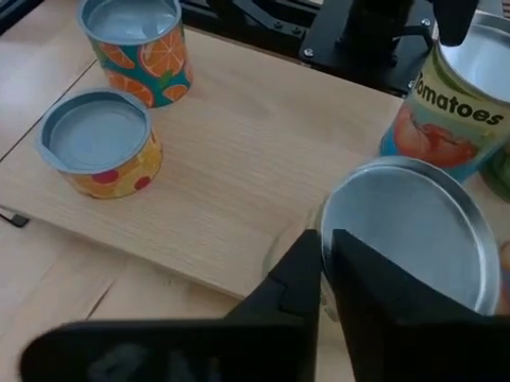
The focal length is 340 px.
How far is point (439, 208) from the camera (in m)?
0.132
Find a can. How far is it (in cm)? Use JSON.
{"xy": [481, 88], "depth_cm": 16.5}
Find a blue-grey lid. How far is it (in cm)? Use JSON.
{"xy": [95, 132], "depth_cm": 21.2}
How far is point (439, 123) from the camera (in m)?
0.192
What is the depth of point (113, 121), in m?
0.217
